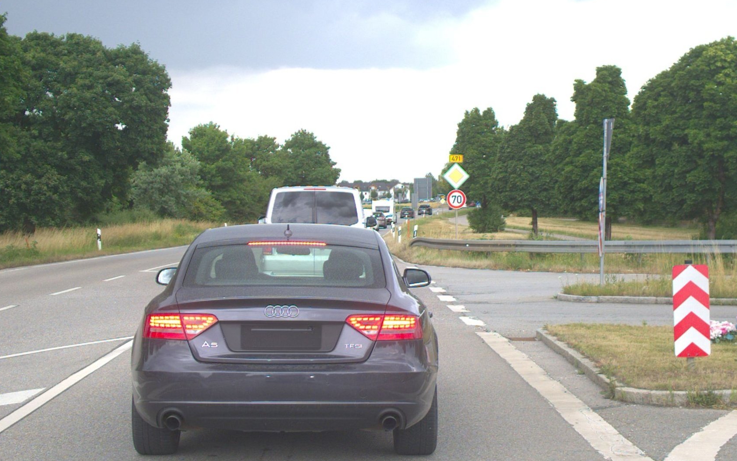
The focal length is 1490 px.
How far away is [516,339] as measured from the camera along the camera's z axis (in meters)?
17.5

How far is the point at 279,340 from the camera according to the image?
8.15 meters

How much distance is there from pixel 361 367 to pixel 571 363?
7.05 metres

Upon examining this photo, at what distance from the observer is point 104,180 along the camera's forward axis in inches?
2777

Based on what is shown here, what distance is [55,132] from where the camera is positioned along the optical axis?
69.9 meters

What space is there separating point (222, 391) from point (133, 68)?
64.6 meters

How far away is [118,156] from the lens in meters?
71.5

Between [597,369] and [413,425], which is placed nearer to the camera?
[413,425]

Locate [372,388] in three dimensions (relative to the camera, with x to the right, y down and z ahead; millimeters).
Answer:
(19, 839, 8003)

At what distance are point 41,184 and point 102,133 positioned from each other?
3726 mm

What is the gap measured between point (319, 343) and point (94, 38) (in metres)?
66.1

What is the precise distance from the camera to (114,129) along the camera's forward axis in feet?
228

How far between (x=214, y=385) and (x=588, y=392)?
511cm

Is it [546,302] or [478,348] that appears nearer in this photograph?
[478,348]

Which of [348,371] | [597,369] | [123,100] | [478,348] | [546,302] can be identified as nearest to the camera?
[348,371]

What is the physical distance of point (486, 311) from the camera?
22.9m

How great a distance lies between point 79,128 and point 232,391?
7318 centimetres

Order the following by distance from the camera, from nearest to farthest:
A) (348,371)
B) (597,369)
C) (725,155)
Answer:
(348,371)
(597,369)
(725,155)

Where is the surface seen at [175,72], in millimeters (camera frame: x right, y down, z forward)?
(-9482, -7729, 73073)

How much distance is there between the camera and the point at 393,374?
810 centimetres

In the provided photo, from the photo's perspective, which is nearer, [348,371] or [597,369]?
[348,371]

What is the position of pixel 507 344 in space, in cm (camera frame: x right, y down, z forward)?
(157, 128, 1686)

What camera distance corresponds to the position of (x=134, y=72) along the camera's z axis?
232 feet
